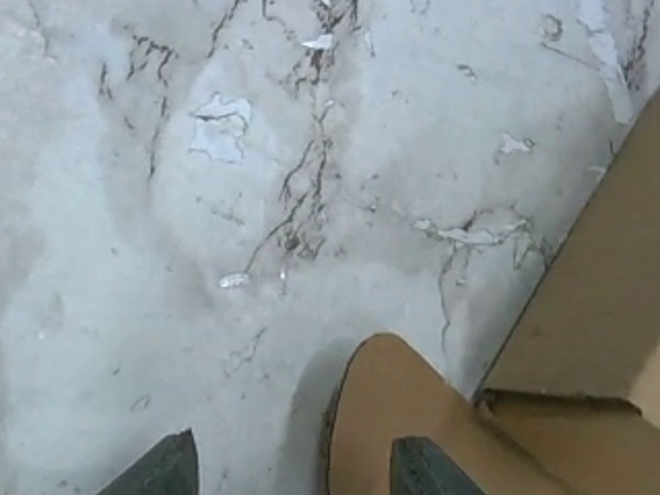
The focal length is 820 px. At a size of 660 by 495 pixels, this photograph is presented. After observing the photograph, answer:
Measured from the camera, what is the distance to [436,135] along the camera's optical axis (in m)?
0.188

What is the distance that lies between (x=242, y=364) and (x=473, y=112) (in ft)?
0.257

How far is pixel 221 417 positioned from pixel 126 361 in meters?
0.023

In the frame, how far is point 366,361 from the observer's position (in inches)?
6.89

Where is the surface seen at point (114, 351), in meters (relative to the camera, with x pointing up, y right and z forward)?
(-0.021, -0.043, 0.162)

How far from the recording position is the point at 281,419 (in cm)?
17.0

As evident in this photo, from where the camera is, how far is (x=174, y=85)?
0.172 m

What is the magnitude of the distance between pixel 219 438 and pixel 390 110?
0.081 m

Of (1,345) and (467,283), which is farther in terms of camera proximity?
(467,283)

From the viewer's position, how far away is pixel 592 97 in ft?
0.661

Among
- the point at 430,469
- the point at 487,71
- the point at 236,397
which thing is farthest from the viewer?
the point at 487,71

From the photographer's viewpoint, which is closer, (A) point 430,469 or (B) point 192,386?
(A) point 430,469

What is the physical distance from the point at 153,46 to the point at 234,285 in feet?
0.168

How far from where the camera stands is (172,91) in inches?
6.75

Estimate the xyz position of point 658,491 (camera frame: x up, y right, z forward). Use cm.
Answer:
(-4.9, 6.6, 15.7)

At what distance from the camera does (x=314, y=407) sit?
0.173 m

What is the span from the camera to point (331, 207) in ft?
0.586

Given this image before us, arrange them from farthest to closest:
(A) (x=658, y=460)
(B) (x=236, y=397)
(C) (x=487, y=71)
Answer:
1. (C) (x=487, y=71)
2. (B) (x=236, y=397)
3. (A) (x=658, y=460)

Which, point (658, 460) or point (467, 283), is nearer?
point (658, 460)

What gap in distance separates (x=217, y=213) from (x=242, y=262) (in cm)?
1.1

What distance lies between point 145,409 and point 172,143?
0.055 m

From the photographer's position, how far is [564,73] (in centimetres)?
20.0

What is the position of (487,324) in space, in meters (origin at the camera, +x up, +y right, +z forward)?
(-0.018, 0.036, 0.187)
